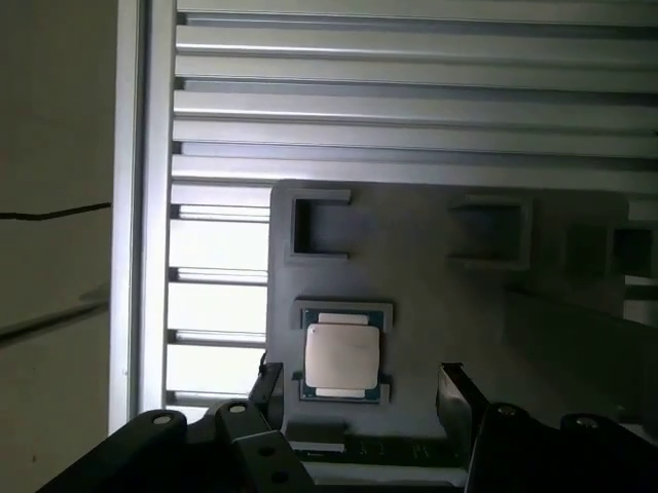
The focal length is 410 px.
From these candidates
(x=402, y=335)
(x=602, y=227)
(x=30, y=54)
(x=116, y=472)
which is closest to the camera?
(x=116, y=472)

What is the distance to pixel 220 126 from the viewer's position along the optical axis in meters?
0.251

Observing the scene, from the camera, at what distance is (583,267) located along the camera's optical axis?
0.226m

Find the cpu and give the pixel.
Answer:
[344,356]

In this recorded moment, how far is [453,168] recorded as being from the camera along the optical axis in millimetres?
248

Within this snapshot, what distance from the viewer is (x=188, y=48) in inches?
9.85

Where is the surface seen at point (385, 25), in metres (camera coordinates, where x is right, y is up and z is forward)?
(0.034, 0.139, 0.247)

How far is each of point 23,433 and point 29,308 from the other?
1.162ft

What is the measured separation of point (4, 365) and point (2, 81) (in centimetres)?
77.2

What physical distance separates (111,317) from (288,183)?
0.136 meters

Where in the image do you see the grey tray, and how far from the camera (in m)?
(462, 307), 0.246 m

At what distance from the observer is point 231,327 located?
0.256 m

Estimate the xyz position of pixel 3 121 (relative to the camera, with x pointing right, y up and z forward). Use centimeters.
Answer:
(-87.8, 35.0, 108.1)

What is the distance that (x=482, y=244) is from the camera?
24.5cm

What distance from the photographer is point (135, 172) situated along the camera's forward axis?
253mm

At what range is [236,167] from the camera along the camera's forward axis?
0.252 m

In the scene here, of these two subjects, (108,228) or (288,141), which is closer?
(288,141)

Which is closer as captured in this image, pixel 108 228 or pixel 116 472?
pixel 116 472

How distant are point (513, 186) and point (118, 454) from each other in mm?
241
